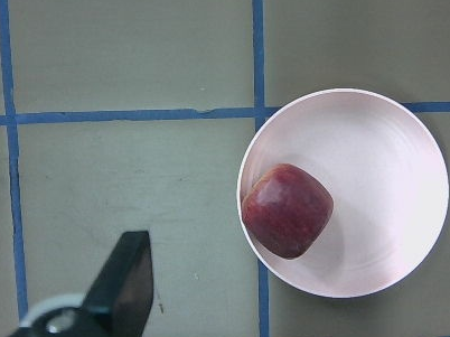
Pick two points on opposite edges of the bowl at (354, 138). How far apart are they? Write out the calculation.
Real span ≈ 19.7 cm
Edges: (268, 119), (416, 266)
Span in the image = √((416 − 268)² + (266 − 119)²) = 209 px
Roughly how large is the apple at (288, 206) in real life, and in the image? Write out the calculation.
Real span ≈ 7.1 cm
Edges: (260, 242), (312, 177)
Span in the image = √((312 − 260)² + (242 − 177)²) = 83 px
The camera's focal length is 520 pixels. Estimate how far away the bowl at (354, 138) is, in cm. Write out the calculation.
Depth = focal length × real span ÷ span in the image = 520 × 19.7 ÷ 209 = 49.0 cm
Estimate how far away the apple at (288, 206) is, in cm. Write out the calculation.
Depth = focal length × real span ÷ span in the image = 520 × 7.1 ÷ 83 = 44.5 cm
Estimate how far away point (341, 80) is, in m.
0.505
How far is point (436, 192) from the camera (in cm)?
49.3
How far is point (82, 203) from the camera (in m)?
0.511
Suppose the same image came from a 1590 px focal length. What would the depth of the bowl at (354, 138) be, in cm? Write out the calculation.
Depth = focal length × real span ÷ span in the image = 1590 × 19.7 ÷ 209 = 149.9 cm
